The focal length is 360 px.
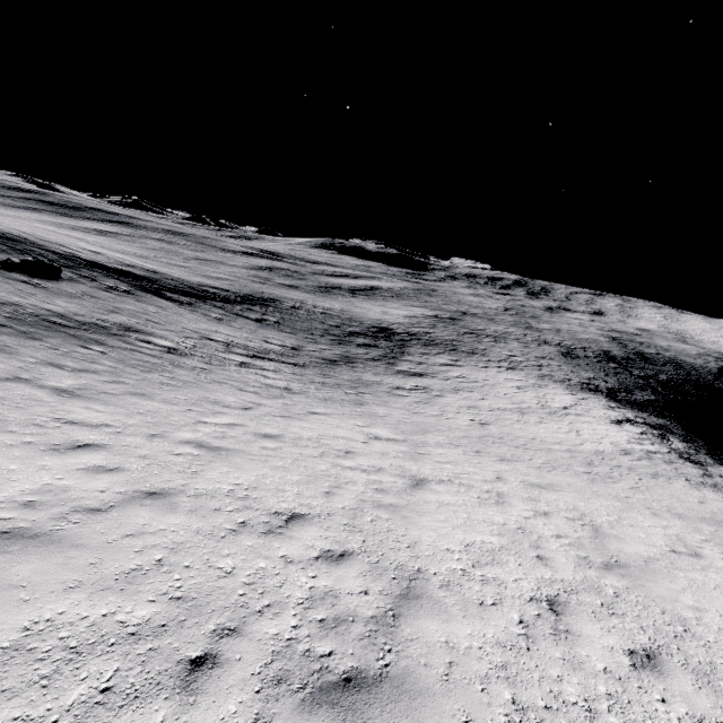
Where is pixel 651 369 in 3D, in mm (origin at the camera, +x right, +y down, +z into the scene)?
(37698, 1102, 47031)

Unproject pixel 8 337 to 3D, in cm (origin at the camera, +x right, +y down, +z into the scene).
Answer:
(-1105, -76, 1131)

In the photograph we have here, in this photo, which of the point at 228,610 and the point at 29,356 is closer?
the point at 228,610

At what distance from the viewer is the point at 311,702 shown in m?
3.12

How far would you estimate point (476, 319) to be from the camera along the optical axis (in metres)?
59.2

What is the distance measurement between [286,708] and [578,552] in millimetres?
6453

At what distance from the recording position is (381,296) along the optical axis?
2562 inches

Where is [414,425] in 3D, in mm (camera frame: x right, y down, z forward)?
(2255, 2739, 15516)

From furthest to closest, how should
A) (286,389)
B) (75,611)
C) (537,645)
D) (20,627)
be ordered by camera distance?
(286,389), (537,645), (75,611), (20,627)

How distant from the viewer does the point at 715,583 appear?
22.7 feet

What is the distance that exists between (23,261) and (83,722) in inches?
1043

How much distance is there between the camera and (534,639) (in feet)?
14.8

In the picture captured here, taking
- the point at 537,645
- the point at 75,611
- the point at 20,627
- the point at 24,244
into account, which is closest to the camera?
the point at 20,627

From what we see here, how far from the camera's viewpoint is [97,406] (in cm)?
872

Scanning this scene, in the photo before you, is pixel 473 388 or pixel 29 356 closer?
pixel 29 356

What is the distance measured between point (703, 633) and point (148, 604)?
7.56m

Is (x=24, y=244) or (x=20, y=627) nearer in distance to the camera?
(x=20, y=627)

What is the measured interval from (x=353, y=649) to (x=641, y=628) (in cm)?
438

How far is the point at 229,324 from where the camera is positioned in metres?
26.5

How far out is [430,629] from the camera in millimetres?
4328

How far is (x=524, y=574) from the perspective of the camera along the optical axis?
5953 mm

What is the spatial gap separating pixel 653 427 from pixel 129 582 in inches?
1166

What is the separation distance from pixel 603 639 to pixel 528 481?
640 centimetres
